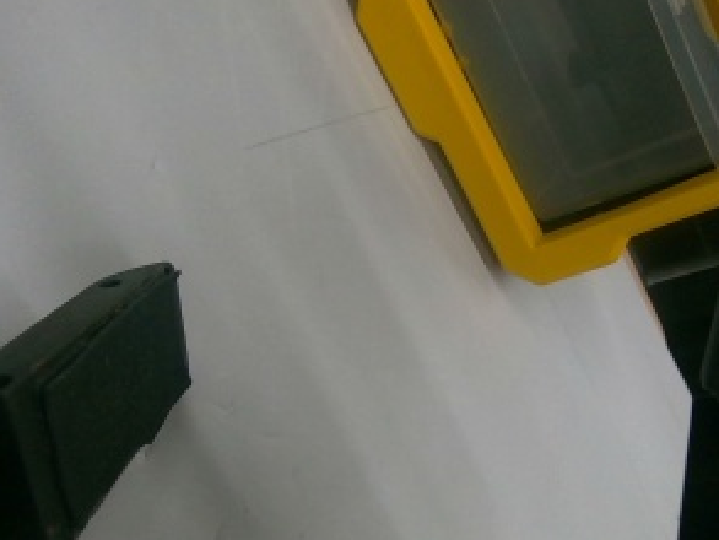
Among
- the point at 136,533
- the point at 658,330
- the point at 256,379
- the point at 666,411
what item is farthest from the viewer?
the point at 658,330

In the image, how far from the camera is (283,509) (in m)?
0.12

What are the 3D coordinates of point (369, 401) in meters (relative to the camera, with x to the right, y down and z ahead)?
(0.003, 0.037, 0.152)

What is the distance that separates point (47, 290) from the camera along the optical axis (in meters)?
0.10

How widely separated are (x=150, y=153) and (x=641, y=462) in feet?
0.94

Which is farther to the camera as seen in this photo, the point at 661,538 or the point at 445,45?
the point at 661,538

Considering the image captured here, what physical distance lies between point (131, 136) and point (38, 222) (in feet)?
0.10

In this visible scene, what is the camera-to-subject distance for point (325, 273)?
6.08 inches

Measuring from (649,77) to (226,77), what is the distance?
0.443ft

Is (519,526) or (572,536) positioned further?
(572,536)

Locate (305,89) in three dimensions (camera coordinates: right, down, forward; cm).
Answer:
(-1.7, -5.8, 17.3)

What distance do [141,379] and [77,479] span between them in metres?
0.02

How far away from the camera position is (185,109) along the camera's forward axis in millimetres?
137

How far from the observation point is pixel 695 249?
1.34 metres

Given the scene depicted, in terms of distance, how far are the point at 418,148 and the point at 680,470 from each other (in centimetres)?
27.5

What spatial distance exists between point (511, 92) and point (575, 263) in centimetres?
7.0

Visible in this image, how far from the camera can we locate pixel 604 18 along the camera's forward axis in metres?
0.17

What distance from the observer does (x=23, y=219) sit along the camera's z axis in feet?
0.34

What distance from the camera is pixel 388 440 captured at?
15.2 centimetres

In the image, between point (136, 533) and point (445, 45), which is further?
point (445, 45)

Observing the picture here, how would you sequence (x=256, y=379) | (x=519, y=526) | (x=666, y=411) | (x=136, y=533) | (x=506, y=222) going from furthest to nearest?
(x=666, y=411) → (x=506, y=222) → (x=519, y=526) → (x=256, y=379) → (x=136, y=533)

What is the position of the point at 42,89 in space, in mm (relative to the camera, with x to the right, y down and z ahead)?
(-64, -37, 113)

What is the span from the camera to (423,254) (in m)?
0.19
